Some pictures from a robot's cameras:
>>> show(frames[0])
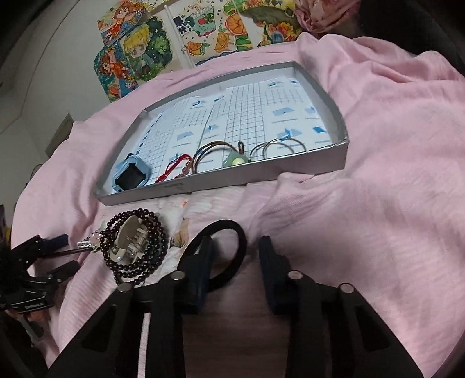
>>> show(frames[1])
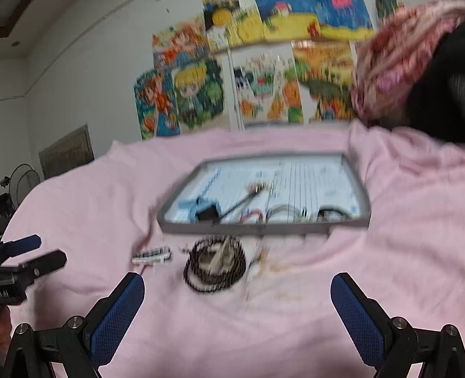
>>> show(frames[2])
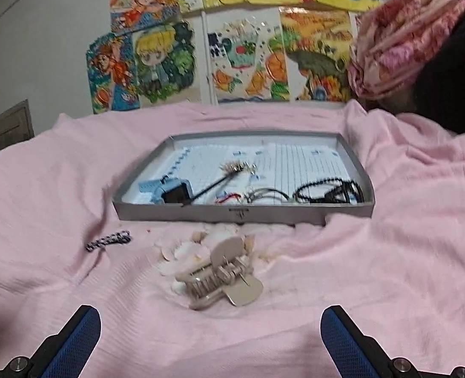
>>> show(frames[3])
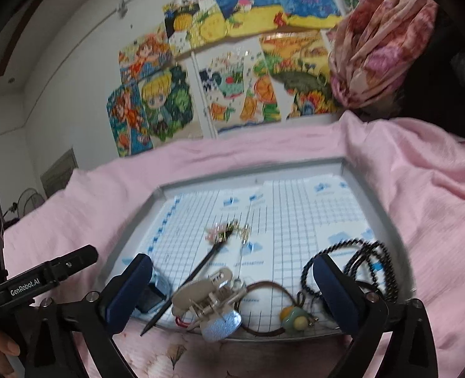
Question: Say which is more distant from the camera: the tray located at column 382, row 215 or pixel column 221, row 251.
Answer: Pixel column 221, row 251.

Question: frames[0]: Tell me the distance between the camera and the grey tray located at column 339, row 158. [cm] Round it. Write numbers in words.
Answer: Thirteen centimetres.

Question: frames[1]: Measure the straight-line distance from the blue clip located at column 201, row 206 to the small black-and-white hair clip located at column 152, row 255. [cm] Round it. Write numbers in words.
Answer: Eleven centimetres.

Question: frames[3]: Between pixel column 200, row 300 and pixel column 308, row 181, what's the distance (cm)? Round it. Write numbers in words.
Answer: Twenty-four centimetres.

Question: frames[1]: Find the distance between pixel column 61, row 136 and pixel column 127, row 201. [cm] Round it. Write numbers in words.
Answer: One hundred fifty-six centimetres.

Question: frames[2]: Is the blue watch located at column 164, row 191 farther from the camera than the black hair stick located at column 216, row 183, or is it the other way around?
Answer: The black hair stick.

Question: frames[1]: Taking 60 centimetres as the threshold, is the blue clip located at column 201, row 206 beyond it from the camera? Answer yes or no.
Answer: No.

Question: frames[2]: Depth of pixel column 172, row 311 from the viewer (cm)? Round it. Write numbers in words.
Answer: Eighteen centimetres.

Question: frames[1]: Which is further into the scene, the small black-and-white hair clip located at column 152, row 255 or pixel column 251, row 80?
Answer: Pixel column 251, row 80.

